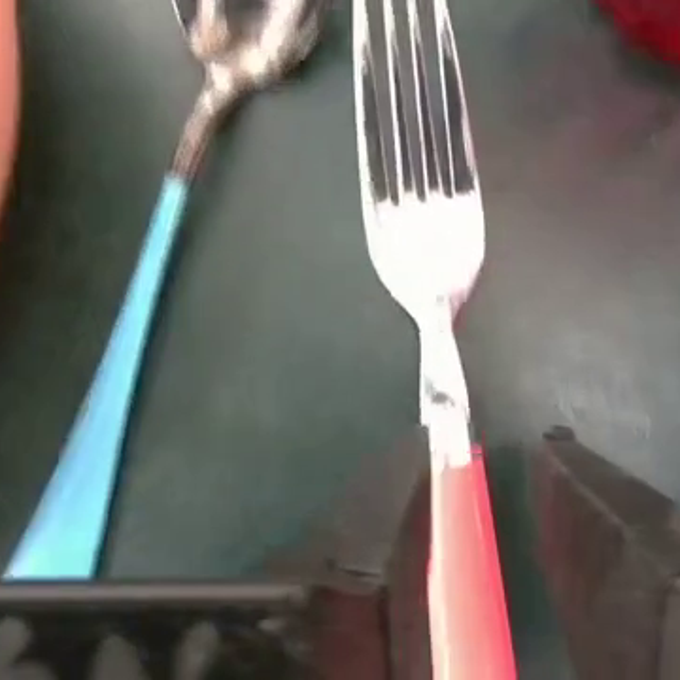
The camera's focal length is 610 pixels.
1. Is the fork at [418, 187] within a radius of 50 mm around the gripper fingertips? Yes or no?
No.
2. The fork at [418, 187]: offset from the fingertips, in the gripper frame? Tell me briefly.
It's 12 mm left, 41 mm up and 52 mm forward.
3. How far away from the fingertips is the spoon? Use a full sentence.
Right now, the spoon is 114 mm from the gripper tips.
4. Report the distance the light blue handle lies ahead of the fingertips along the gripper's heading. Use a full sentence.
The approach-axis offset between the TCP and the light blue handle is 15 mm.
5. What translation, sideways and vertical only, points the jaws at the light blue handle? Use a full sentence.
Relative to where the gripper currently aims, the light blue handle lies 93 mm left and 35 mm down.
